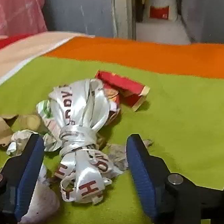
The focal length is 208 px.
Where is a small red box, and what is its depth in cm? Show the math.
Position in the image: (121, 86)
Endpoints: (96, 74), (143, 99)
Span in the image = √((143 - 96)² + (99 - 74)²) = 53 px
True span ≈ 4.6 cm
Depth = focal length × true span / span in the image = 208 × 4.6 / 53 = 18.1 cm
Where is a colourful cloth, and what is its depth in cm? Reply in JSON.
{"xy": [219, 130], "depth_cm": 13.7}
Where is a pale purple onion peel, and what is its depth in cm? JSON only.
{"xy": [40, 201], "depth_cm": 11.8}
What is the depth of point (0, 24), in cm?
41.9
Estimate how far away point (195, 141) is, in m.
0.137
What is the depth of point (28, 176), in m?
0.086
